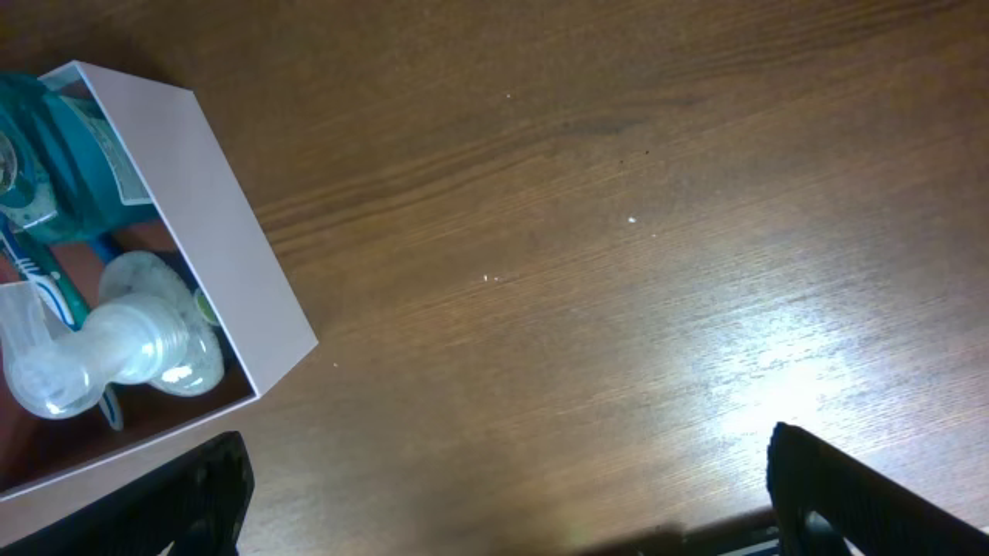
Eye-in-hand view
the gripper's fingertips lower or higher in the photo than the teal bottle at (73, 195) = lower
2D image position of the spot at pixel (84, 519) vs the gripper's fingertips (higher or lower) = lower
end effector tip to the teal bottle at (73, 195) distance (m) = 0.243
